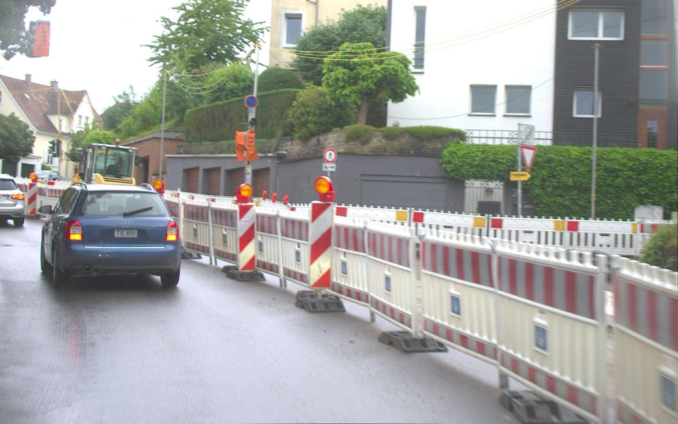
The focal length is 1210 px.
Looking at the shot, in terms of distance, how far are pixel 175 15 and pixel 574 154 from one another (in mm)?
45191

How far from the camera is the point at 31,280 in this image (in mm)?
17447

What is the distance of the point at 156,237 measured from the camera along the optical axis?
1574 centimetres

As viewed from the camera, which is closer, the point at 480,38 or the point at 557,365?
the point at 557,365

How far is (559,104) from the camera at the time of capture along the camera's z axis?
38.3m

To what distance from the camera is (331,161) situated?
3395 centimetres

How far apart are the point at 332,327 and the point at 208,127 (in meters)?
37.9

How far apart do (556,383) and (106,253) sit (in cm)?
898

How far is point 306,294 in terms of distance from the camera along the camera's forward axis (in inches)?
603

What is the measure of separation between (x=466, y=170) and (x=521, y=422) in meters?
27.9

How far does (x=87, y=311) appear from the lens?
620 inches

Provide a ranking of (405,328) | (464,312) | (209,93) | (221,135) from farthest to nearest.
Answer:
1. (209,93)
2. (221,135)
3. (405,328)
4. (464,312)

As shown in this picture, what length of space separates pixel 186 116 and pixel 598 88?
86.7 ft

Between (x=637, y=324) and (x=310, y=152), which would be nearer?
(x=637, y=324)

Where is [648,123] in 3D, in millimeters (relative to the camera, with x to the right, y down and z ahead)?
(9708, -2616, 37663)

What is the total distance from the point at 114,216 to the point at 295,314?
3.12m

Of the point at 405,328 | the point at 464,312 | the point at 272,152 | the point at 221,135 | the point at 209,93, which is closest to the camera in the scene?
the point at 464,312

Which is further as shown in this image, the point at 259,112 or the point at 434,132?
the point at 259,112

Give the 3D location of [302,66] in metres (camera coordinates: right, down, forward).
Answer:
(-1.63, -6.59, 56.87)

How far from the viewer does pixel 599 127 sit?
1496 inches

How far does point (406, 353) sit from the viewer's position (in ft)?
36.0

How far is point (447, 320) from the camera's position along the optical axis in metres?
10.5

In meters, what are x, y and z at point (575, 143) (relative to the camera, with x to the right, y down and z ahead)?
(7.50, -2.00, 38.05)
